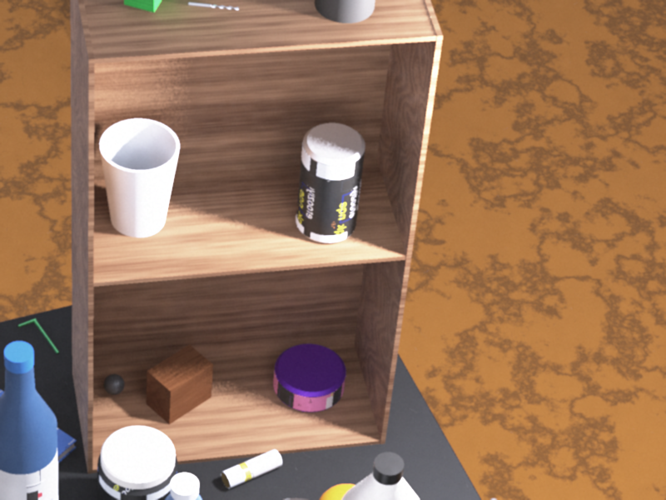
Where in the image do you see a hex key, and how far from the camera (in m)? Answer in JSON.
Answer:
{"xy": [42, 331], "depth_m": 2.783}

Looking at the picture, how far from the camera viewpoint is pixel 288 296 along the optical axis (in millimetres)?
2721

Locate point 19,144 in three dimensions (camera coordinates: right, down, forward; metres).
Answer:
(-0.554, -0.186, 4.065)

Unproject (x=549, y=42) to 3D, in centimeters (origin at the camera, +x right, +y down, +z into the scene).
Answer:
(41.2, -39.4, 437.9)

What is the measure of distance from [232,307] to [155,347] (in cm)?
10.7

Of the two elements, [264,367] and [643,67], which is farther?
[643,67]

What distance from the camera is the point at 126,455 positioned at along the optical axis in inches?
99.52

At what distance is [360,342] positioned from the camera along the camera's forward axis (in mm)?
2764

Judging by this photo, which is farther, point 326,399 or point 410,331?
point 410,331

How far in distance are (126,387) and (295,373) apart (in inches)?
7.94

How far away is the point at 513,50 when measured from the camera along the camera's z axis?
4.355 meters

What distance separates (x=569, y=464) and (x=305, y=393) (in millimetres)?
1038

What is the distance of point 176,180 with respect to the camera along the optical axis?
2.539 meters

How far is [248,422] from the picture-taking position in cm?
270.3

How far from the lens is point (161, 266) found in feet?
8.015

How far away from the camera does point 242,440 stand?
2.682 metres

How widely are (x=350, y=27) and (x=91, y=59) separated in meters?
0.259

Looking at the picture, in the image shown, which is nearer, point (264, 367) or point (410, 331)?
point (264, 367)

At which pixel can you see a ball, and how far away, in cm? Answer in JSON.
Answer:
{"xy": [113, 384], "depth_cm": 269.9}
